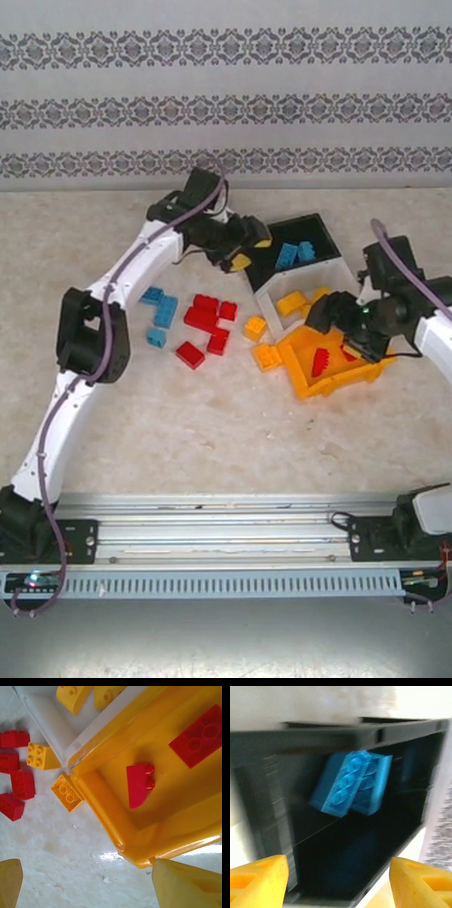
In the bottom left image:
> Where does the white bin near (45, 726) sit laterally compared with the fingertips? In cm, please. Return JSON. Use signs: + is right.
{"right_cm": -5.0}
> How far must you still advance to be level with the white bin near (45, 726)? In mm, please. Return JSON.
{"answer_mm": 171}
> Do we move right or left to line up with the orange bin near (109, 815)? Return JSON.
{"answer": "right"}
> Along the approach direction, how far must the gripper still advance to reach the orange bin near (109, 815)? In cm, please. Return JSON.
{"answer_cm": 11.3}
